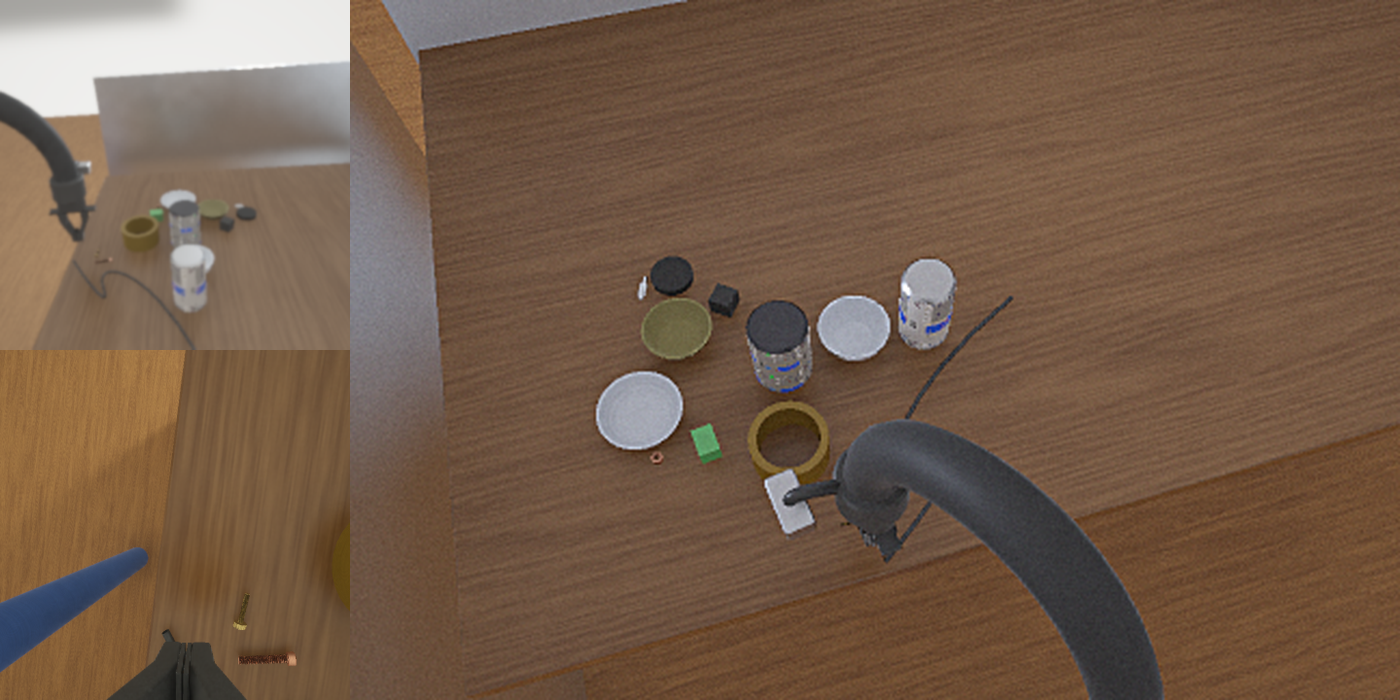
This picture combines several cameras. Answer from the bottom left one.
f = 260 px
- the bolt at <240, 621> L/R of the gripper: Right.
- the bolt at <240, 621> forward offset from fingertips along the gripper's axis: 52 millimetres.
